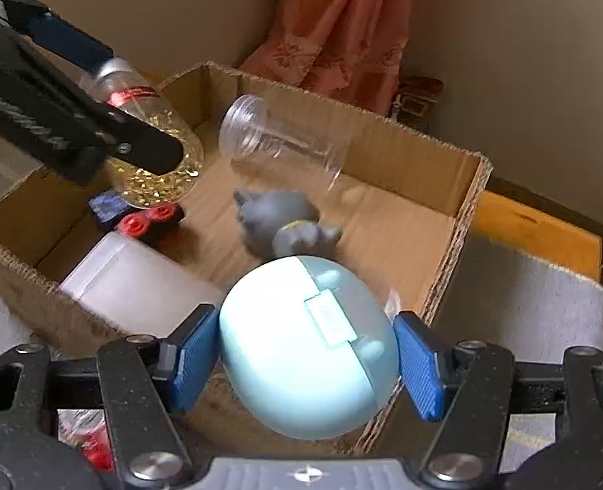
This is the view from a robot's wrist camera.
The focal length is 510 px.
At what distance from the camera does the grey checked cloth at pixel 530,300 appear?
13.9 inches.
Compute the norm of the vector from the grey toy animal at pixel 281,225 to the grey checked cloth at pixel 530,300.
7.7 inches.
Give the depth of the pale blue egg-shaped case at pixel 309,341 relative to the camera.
4.9 inches.
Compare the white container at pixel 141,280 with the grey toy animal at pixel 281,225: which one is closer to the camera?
The white container.
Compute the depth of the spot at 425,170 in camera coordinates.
14.9 inches.
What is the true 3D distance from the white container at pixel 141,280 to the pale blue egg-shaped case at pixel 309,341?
6.8 inches.
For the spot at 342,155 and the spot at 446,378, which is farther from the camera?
The spot at 342,155.
